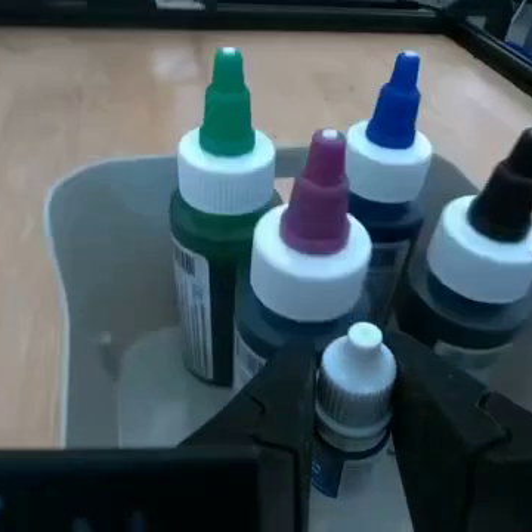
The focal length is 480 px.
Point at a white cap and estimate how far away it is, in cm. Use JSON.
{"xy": [485, 268], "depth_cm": 11.1}
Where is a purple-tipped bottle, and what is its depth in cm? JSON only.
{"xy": [302, 300], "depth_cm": 10.7}
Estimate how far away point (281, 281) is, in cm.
10.6
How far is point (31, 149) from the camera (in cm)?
29.9
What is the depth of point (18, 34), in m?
0.43
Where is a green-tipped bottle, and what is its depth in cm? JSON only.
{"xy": [222, 198], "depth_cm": 13.0}
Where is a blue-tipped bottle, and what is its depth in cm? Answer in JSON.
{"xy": [386, 148], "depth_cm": 13.6}
